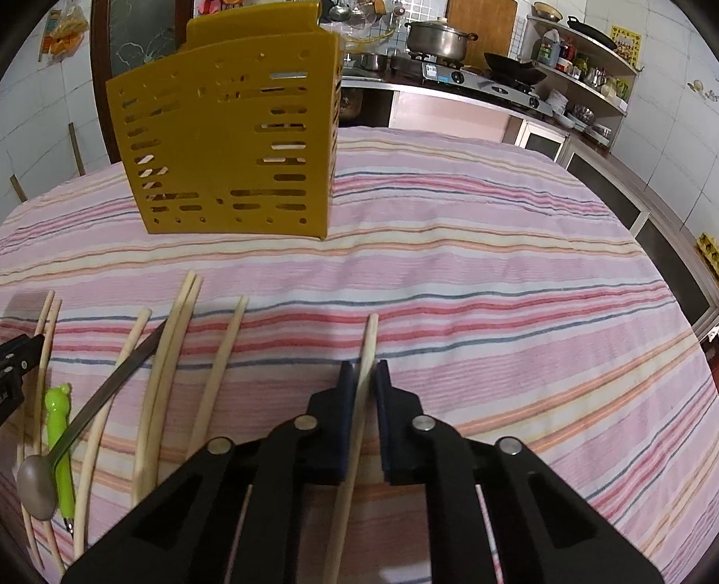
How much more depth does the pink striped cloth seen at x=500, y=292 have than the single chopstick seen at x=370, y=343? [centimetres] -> 3.0 centimetres
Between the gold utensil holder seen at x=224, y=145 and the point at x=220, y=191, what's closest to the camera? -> the gold utensil holder seen at x=224, y=145
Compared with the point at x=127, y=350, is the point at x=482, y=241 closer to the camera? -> no
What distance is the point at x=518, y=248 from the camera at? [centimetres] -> 19.6 centimetres
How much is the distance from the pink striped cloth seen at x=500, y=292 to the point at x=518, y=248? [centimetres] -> 5.9 centimetres
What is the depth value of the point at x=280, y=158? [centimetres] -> 14.6 centimetres
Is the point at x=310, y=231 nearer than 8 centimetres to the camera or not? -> no
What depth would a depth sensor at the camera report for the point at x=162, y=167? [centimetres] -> 14.0 centimetres
